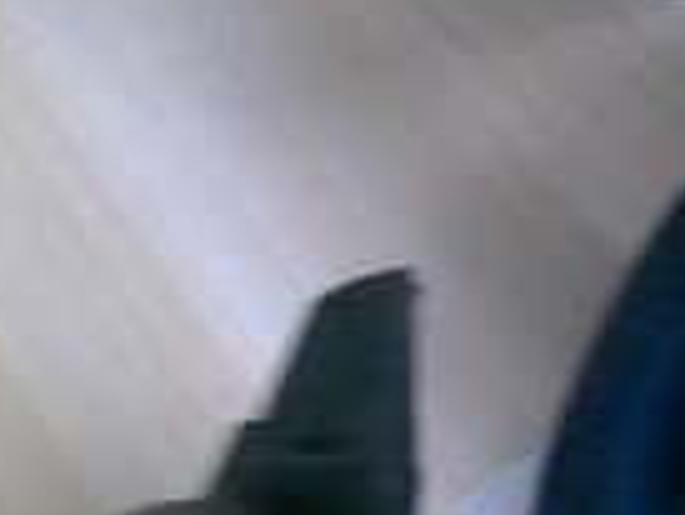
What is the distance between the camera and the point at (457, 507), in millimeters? 161 mm
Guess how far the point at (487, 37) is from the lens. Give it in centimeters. 19.2 cm
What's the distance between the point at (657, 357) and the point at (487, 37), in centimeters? 12.3 cm
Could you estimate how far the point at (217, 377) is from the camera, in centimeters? 17.2 cm
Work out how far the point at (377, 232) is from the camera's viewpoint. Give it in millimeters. 179 mm
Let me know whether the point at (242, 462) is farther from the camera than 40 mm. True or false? true
